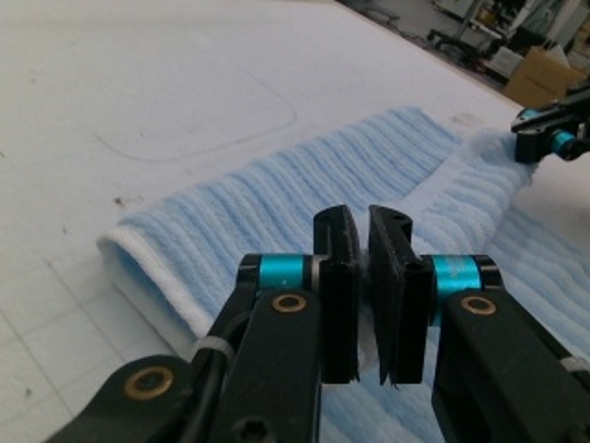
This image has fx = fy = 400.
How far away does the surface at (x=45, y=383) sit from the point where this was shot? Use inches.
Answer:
5.0in
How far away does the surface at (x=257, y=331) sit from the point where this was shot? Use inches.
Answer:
2.5in
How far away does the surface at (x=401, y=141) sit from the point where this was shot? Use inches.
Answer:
11.9in
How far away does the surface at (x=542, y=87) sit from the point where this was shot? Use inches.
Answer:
99.9in
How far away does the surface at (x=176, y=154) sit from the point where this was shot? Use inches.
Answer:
8.9in
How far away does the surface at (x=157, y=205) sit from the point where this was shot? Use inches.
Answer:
6.5in
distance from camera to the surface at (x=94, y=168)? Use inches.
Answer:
7.9in
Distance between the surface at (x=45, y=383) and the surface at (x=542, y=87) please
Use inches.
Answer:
122.2in
